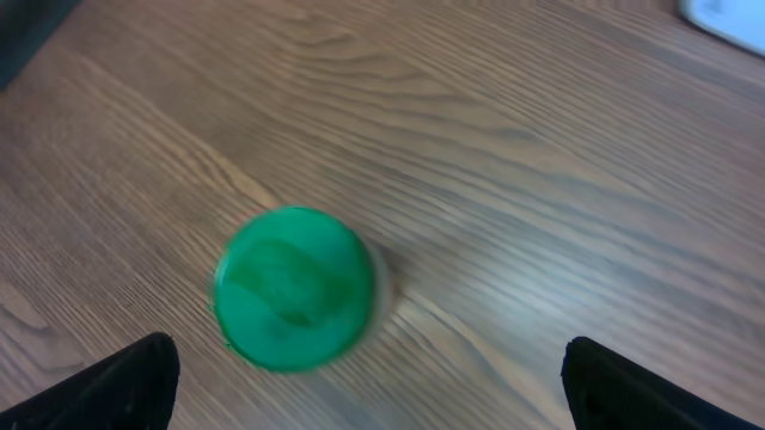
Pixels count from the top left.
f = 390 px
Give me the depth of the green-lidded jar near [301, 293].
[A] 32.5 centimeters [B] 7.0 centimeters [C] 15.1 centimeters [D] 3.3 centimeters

C

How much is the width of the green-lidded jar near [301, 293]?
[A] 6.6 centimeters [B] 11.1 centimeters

A

